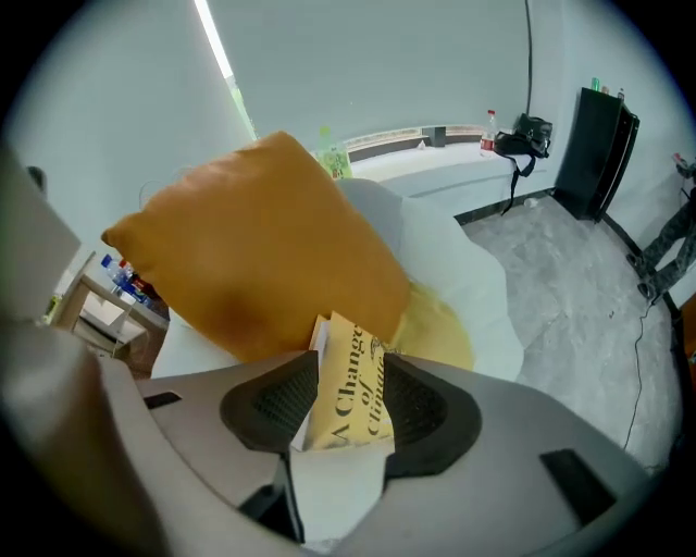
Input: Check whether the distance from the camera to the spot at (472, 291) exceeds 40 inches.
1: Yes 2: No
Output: 2
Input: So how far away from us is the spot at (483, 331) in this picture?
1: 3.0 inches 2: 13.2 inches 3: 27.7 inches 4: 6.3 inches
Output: 2
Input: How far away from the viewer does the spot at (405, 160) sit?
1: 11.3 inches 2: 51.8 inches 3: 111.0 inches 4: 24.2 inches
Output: 4
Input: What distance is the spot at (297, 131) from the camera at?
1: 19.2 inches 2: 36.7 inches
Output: 1
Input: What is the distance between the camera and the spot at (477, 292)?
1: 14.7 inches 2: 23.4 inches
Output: 1
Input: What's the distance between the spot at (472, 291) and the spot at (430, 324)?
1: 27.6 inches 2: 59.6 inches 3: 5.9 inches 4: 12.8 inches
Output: 3
